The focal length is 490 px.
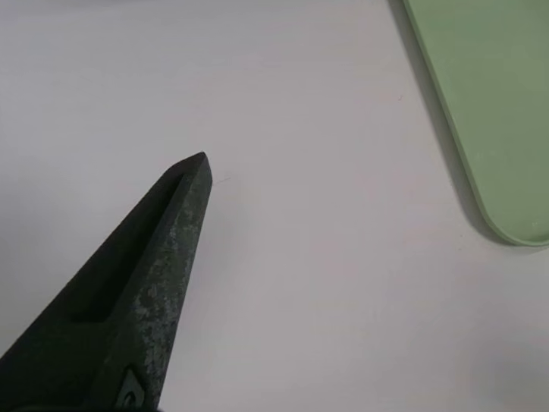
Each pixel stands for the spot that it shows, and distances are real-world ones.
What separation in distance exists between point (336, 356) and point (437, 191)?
0.117m

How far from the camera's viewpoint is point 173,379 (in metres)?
0.273

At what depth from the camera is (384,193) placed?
0.296 m

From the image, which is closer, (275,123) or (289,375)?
(289,375)

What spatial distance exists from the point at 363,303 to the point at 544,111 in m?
0.181

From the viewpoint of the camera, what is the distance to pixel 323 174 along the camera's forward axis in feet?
0.981

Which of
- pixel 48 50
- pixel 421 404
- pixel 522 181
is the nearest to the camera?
pixel 421 404

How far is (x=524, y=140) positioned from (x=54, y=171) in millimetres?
289

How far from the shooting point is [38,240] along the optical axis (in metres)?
0.290

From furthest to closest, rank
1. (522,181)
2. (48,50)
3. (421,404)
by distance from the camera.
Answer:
1. (48,50)
2. (522,181)
3. (421,404)

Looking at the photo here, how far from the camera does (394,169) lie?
30.0 cm

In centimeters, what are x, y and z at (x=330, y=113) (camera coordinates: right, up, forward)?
(3.7, 5.9, 30.8)

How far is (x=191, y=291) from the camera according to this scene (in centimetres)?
28.3

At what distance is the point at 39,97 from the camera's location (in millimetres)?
310

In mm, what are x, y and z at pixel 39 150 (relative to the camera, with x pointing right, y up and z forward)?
(-131, 32, 302)

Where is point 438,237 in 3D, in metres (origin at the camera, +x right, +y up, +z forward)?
(0.101, -0.019, 0.290)

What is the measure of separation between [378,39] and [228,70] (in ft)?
0.334

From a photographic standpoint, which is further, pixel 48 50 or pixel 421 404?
pixel 48 50

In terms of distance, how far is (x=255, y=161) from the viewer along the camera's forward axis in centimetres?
30.1

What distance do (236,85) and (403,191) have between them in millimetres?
124

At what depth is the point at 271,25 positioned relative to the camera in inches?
12.69

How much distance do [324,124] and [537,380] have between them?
20.2cm
